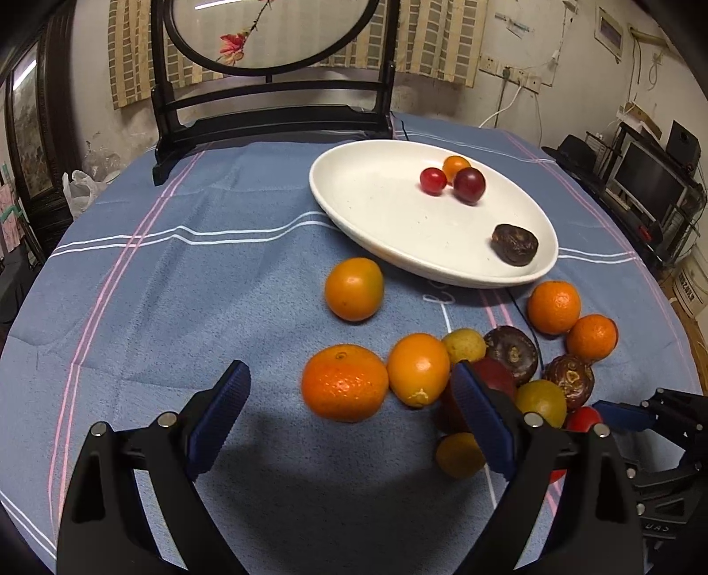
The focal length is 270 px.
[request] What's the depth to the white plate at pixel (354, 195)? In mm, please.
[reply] 257 mm
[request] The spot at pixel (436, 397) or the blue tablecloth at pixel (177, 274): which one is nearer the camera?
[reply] The spot at pixel (436, 397)
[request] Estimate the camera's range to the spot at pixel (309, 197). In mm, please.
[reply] 255 mm
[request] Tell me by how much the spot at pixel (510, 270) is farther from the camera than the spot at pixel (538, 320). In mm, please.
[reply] 41 mm
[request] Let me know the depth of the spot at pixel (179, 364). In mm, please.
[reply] 140 mm
